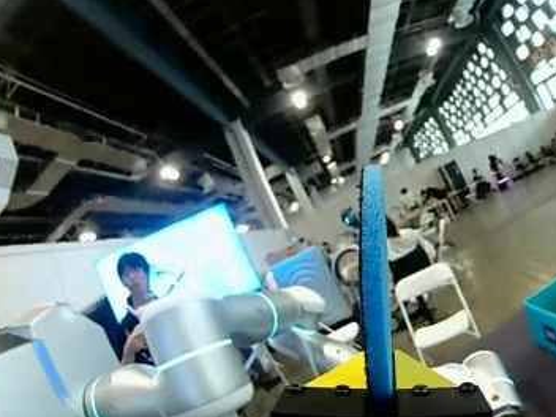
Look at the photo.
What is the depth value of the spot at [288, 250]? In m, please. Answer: I'd say 3.61 m.
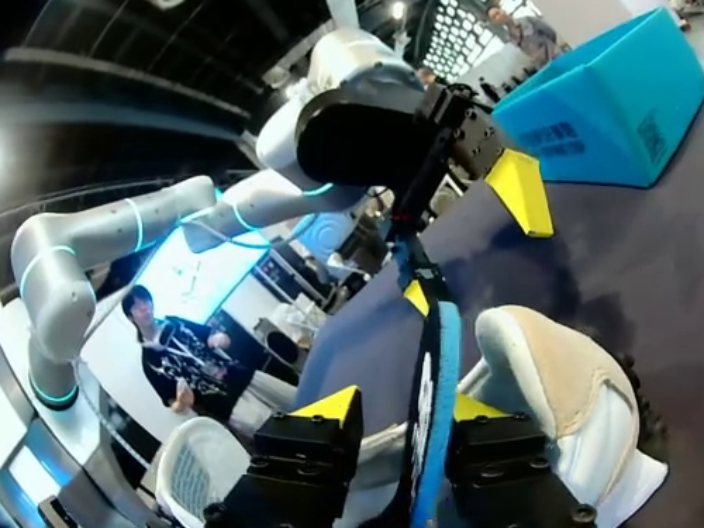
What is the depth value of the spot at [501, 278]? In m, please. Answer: I'd say 0.32 m.
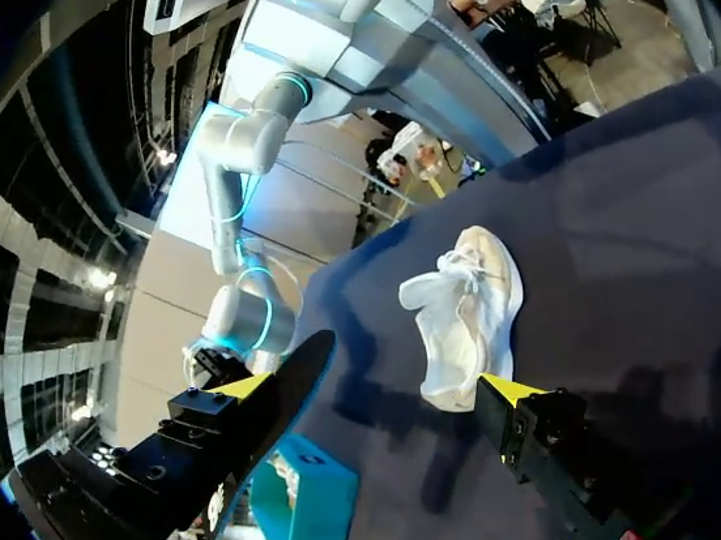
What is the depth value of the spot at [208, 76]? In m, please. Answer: I'd say 3.56 m.
